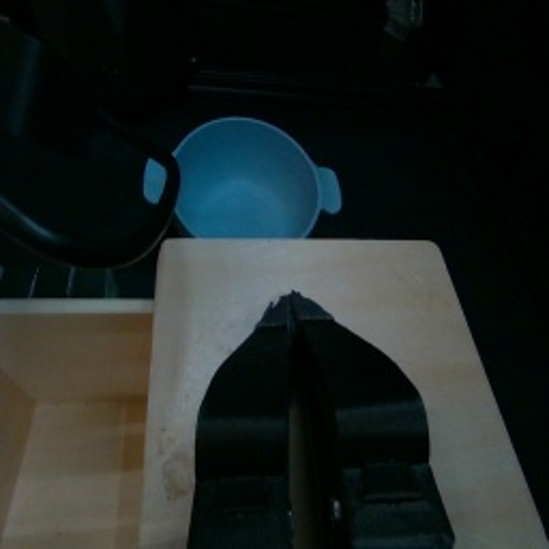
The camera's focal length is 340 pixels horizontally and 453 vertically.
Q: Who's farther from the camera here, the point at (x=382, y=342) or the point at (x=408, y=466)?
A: The point at (x=382, y=342) is further away.
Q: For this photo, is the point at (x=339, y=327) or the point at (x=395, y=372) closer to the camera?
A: Pretty sure it's the point at (x=395, y=372).
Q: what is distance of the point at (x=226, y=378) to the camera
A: Close to 86 millimetres.
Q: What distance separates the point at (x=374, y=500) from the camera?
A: Roughly 69 millimetres from the viewpoint.
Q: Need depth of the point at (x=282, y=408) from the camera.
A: Looks like 76 millimetres.
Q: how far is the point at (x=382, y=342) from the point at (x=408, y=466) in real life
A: Close to 75 millimetres.
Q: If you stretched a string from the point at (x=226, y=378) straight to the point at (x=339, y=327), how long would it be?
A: Best guess: 42 millimetres.
